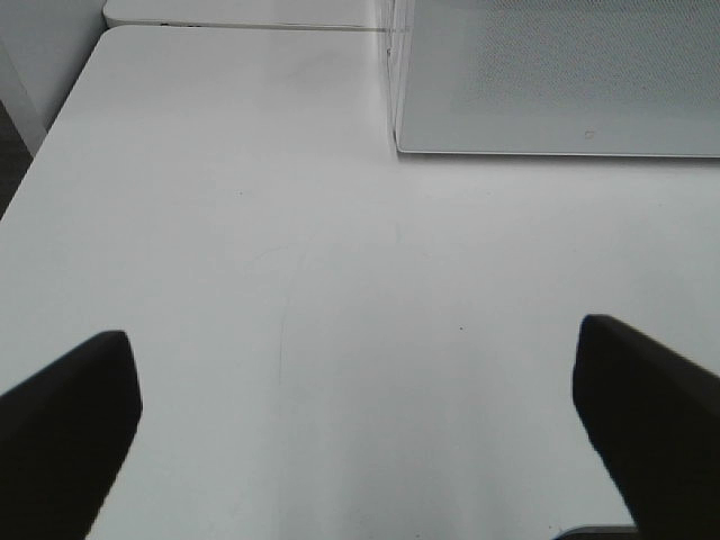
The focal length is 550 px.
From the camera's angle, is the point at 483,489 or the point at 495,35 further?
the point at 495,35

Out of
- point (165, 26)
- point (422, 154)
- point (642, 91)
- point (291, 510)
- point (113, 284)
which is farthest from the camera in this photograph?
point (165, 26)

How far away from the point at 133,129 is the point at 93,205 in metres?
0.11

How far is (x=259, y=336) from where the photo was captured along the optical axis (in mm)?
410

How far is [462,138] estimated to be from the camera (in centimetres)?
51.6

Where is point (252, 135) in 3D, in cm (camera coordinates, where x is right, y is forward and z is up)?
(-10.7, 56.3, 11.1)

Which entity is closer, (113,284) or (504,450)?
(504,450)

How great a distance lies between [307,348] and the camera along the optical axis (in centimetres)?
40.5

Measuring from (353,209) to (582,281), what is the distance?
20.0cm

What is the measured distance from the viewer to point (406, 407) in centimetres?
37.7

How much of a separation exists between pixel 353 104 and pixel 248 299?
0.896ft

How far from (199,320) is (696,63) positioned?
1.480 ft

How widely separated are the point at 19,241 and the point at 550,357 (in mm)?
433

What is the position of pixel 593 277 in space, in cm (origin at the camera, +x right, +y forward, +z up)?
(19.2, 45.5, -2.6)

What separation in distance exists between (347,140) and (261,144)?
0.281ft

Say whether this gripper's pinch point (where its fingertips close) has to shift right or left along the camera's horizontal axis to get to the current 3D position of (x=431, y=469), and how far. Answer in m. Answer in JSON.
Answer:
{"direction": "right", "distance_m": 0.046}

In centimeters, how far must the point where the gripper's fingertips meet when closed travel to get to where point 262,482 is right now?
25.6

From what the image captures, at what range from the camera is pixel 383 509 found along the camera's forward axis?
0.34m

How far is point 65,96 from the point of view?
61.1 centimetres

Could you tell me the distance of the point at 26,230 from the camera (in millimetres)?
472

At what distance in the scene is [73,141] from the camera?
54.9cm

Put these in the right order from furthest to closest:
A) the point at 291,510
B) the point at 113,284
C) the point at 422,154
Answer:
the point at 422,154 → the point at 113,284 → the point at 291,510

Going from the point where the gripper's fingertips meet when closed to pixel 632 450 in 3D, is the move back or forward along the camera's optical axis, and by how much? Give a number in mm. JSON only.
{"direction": "back", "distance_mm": 18}

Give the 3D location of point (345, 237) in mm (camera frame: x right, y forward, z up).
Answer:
(-10, 476, 6)

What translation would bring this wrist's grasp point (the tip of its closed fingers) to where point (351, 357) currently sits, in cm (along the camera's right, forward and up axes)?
(-0.4, 28.0, -4.9)

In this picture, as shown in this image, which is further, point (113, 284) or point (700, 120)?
point (700, 120)

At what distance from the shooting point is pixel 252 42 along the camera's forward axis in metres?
0.68
